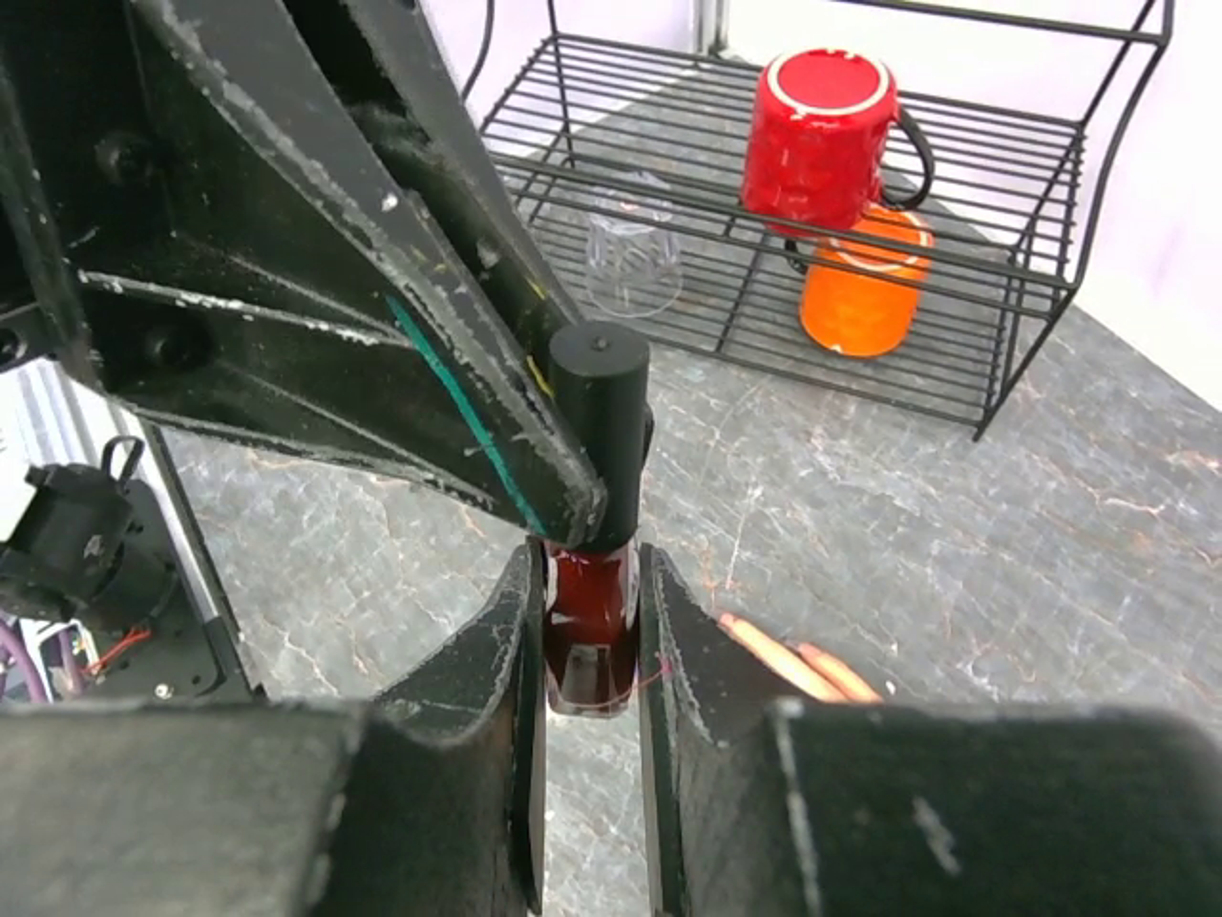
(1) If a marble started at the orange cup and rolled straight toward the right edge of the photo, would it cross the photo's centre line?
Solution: no
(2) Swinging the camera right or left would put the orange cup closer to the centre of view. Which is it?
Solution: right
